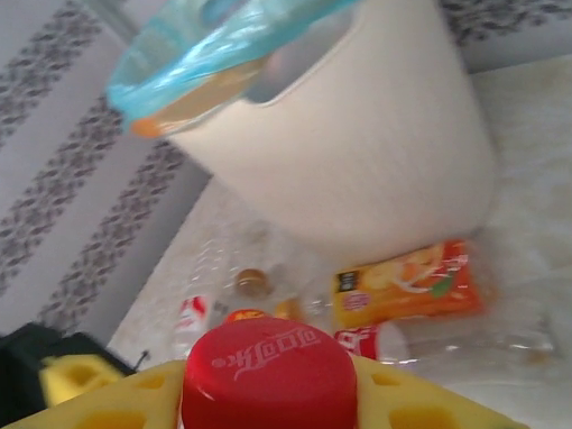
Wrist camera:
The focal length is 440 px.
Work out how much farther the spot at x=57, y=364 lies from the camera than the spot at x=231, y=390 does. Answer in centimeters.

approximately 9.5 cm

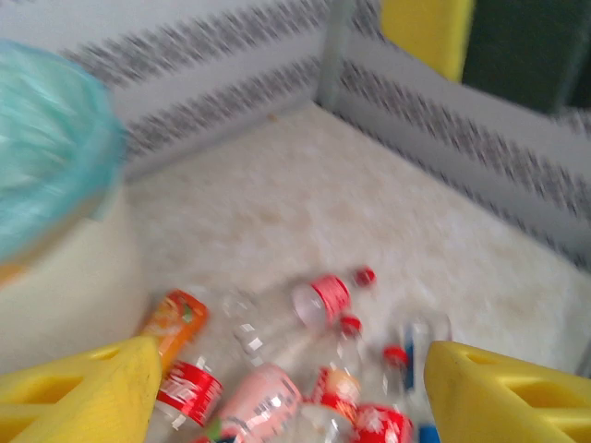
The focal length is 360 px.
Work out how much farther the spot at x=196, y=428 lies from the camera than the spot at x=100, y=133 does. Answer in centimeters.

approximately 10.2 cm

